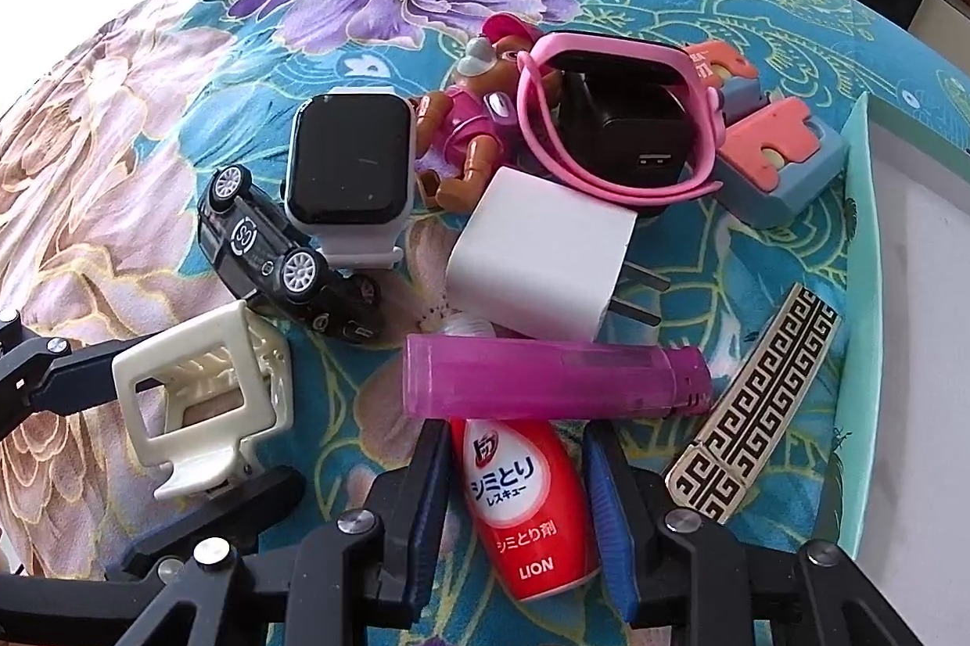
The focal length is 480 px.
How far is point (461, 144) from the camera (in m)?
0.145
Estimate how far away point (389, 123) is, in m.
0.115
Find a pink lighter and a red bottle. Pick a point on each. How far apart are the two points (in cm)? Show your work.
Pink lighter: pixel (555, 389), depth ≈ 10.7 cm
Red bottle: pixel (527, 503), depth ≈ 9.8 cm
Gap in the image plane ≈ 2.5 cm
Depth gap = 10.7 − 9.8 = 0.9 cm
Straight-line distance = √(gap in the image plane² + depth gap²) = √(2.5² + 0.9²) = 2.7 cm
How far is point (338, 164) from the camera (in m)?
0.112
